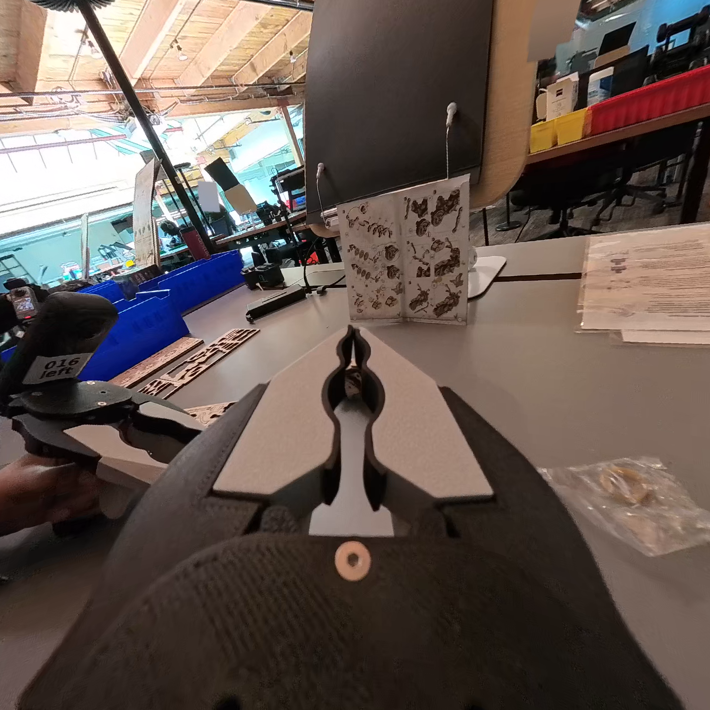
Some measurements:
<question>Distance of the instruction sheet near column 407, row 261 from the lens in inches?</question>
<answer>roughly 15.3 inches</answer>
<question>i need the depth for point column 341, row 541
Measure in inches.</question>
<answer>roughly 2.1 inches</answer>
<question>Estimate the real-world distance between the plastic bag near column 622, row 495 and the instruction sheet near column 407, row 261. Measure in inches.</question>
<answer>roughly 12.2 inches</answer>
<question>How far into the scene is the plastic bag near column 622, row 495, counting from the camera in inches?</question>
<answer>roughly 6.4 inches</answer>
<question>Tell me how far into the scene point column 109, row 358 sits, measured from the camera. Measure in inches.</question>
<answer>roughly 22.5 inches</answer>
